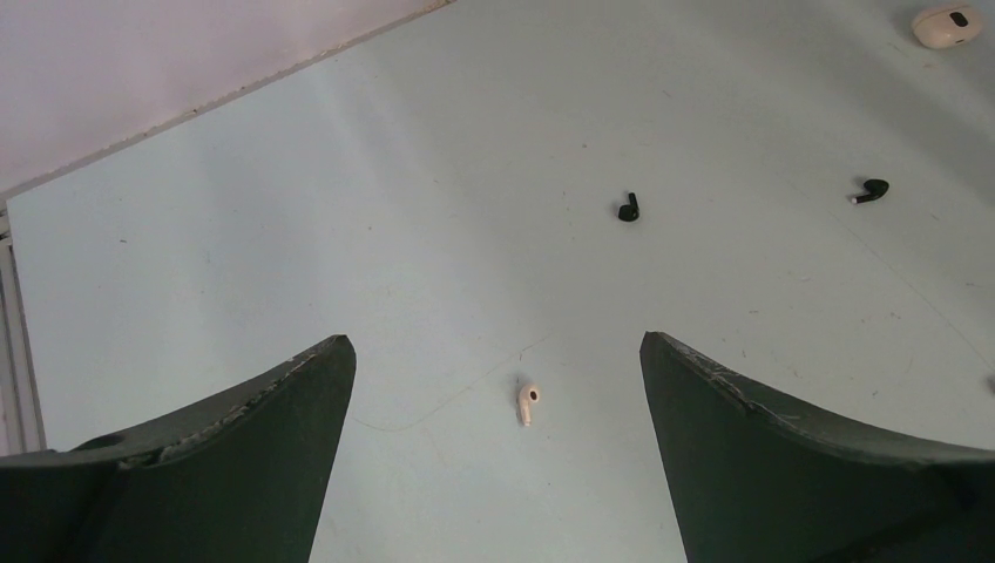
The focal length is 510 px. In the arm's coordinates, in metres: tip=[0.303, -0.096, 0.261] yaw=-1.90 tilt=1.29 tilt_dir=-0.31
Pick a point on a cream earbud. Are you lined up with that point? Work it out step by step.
Cream earbud: at (529, 392)
Where the gripper would land if it went straight down: (526, 445)
Error right in the image ≈ 0.003 m
Error up in the image ≈ 0.037 m
Image right, in the arm's axes = (cos(yaw), sin(yaw)) = (cos(-1.90), sin(-1.90)) = (-0.323, -0.946)
Image up, in the arm's axes = (-sin(yaw), cos(yaw)) = (0.946, -0.323)
Move = error right * image right + error up * image up = 0.003 * (-0.323, -0.946) + 0.037 * (0.946, -0.323) = (0.034, -0.015) m
New position = tip + move = (0.303, -0.096) + (0.034, -0.015) = (0.337, -0.111) m
Distance to move = sqrt(0.034^2 + (-0.015)^2) = 0.037 m
Lined up (within 0.02 m)? 0.037 >= 0.02, so no
